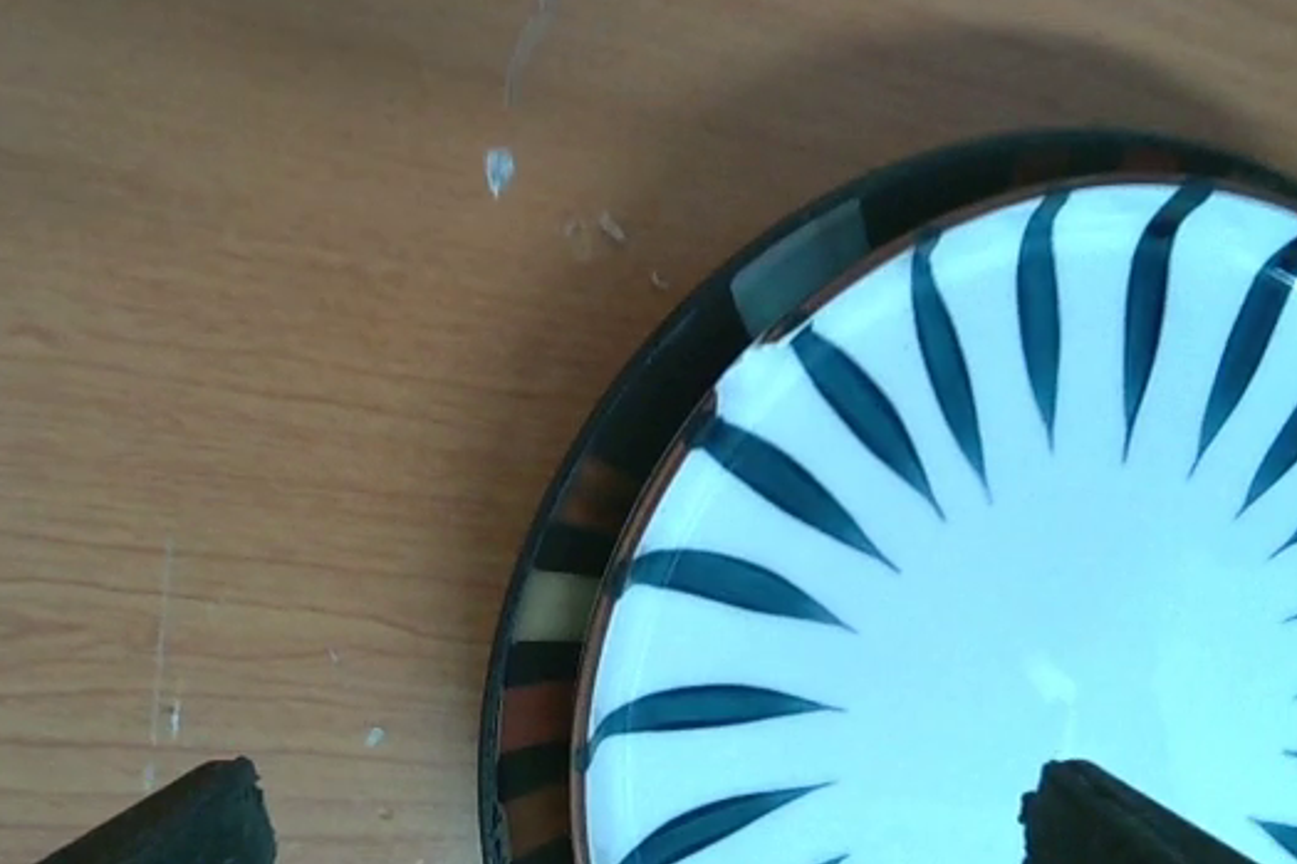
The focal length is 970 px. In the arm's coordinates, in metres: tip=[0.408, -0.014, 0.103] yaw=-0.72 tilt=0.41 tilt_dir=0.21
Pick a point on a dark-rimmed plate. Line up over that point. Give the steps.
Dark-rimmed plate: pixel (545, 612)
Where the gripper would land: (546, 636)
Offset right in the picture ≈ 0.000 m
Offset up in the picture ≈ 0.004 m
Picture right, in the arm's axes = (cos(yaw), sin(yaw)) = (cos(-0.72), sin(-0.72)) = (0.752, -0.659)
Picture up, in the arm's axes = (-sin(yaw), cos(yaw)) = (0.659, 0.752)
Move = offset right × picture right + offset up × picture up = 0.000 × (0.752, -0.659) + 0.004 × (0.659, 0.752) = (0.003, 0.003) m
New position = tip + move = (0.408, -0.014) + (0.003, 0.003) = (0.411, -0.011) m
Distance to move = √(0.003² + 0.003²) = 0.004 m
Lined up to begin with (within 0.02 m)? 0.004 < 0.02, so yes
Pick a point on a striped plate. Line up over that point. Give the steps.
Striped plate: pixel (1013, 612)
Where the gripper would land: (546, 636)
Offset right in the picture ≈ 0.091 m
Offset up in the picture ≈ -0.004 m
Picture right, in the arm's axes = (cos(yaw), sin(yaw)) = (cos(-0.72), sin(-0.72)) = (0.752, -0.659)
Picture up, in the arm's axes = (-sin(yaw), cos(yaw)) = (0.659, 0.752)
Move = offset right × picture right + offset up × picture up = 0.091 × (0.752, -0.659) + (-0.004) × (0.659, 0.752) = (0.066, -0.063) m
New position = tip + move = (0.408, -0.014) + (0.066, -0.063) = (0.474, -0.077) m
Distance to move = √(0.066² + (-0.063)²) = 0.091 m
Lined up to begin with (within 0.02 m)? 0.091 ≥ 0.02, so no
